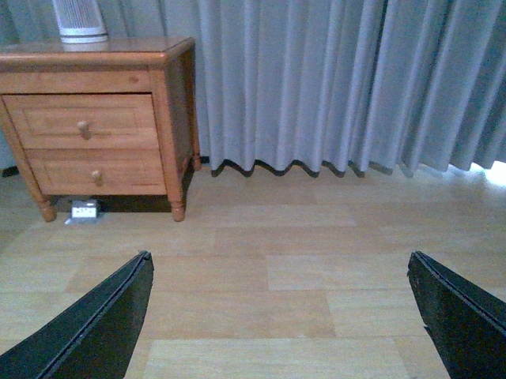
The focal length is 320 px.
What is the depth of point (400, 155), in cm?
118.1
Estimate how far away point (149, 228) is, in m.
0.984
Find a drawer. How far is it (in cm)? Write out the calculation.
Pixel: (50, 121)
Edges: (14, 122), (154, 121)
Size in the image = sqrt((154 - 14)^2 + (122 - 121)^2) = 140 px
Real size: about 36.2 cm
Depth = focal length * real size / size in the image = 320 * 36.2 / 140 = 82.7 cm
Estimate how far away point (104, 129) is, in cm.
81.3
